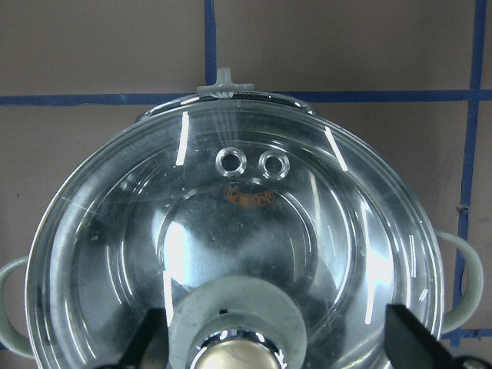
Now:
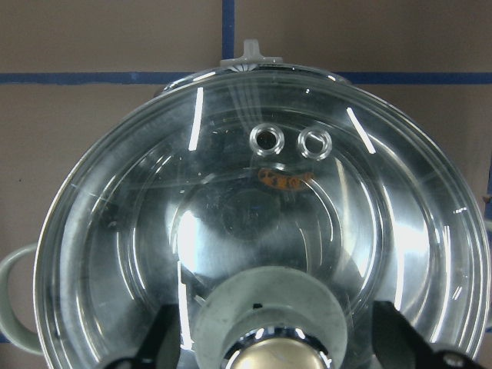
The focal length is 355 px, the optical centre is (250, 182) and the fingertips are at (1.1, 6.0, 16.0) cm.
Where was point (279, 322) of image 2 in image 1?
[238, 326]
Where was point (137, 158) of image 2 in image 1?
[119, 178]
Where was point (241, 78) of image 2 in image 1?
[209, 106]
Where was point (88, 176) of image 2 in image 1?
[75, 194]
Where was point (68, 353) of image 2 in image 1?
[57, 356]
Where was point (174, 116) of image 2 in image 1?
[151, 140]
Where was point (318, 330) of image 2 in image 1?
[278, 333]
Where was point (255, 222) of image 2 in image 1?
[236, 234]
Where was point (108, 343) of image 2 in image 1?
[95, 346]
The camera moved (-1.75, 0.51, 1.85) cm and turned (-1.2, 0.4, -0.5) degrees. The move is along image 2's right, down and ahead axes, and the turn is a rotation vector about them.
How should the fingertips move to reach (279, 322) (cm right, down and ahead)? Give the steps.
Match in image 1: (238, 326)
Lens distortion: small
Corrected for the turn = (238, 326) rotated by (1.2, -0.4, 0.5) degrees = (234, 317)
Shift in x = 234 − 279 = -45 px
Pixels from centre = 234 − 250 = -16 px
Depth = (focal length × move right − pixels from centre × move ahead) / shift = (355 × (-1.75) − (-16) × 1.85) / (-45) = (-621.25 − (-29.6)) / (-45) = -591.65 / (-45) = 13.1 cm
Right of the camera = (x − centre x) × depth / focal length = (279 − 250) × 13.1 / 355 = 1.1 cm
Down from the camera = (y − centre y) × depth / focal length = (322 − 182) × 13.1 / 355 = 5.2 cm
Offset = (right, down, depth) − fingertips = (1.1, 5.2, 13.1) − (1.1, 6.0, 16.0) = (0.0, -0.8, -2.9) cm
If I closed now, would that point be between the fingertips? maybe
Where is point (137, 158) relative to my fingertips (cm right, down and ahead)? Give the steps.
Match in image 1: (119, 178)
Lens distortion: small
Corrected for the turn = (119, 178) rotated by (1.2, -0.4, 0.5) degrees = (116, 169)
Shift in x = 116 − 137 = -21 px
Pixels from centre = 116 − 250 = -134 px
Depth = (focal length × move right − pixels from centre × move ahead) / shift = (355 × (-1.75) − (-134) × 1.85) / (-21) = (-621.25 − (-247.9)) / (-21) = -373.35 / (-21) = 17.8 cm
Right of the camera = (x − centre x) × depth / focal length = (137 − 250) × 17.8 / 355 = -5.7 cm
Down from the camera = (y − centre y) × depth / focal length = (158 − 182) × 17.8 / 355 = -1.2 cm
Offset = (right, down, depth) − fingertips = (-5.7, -1.2, 17.8) − (1.1, 6.0, 16.0) = (-6.8, -7.2, 1.8) cm
If I closed now, would that point be between the fingertips? no
